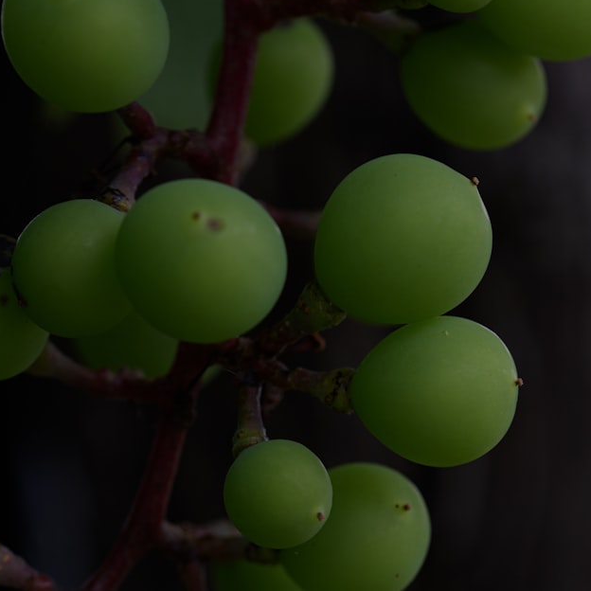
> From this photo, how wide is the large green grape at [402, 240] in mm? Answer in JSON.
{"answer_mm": 14}
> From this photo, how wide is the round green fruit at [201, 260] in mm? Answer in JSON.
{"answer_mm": 13}
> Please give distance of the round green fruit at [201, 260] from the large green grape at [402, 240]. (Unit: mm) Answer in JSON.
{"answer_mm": 18}
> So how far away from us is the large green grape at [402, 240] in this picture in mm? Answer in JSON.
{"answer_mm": 132}
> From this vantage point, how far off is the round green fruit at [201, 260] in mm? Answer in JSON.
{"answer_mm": 122}
